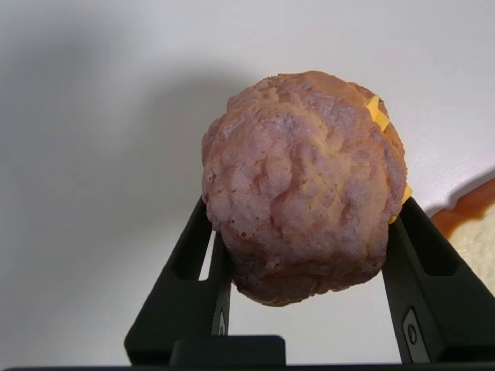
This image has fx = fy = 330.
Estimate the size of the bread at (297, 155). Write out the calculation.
Actual size ≈ 6.3 cm
Edges: (275, 76), (336, 290)
Apparent size = √((336 − 275)² + (290 − 76)²) = 223 px
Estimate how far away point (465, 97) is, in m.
0.199
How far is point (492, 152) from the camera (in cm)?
20.2
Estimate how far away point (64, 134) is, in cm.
21.1
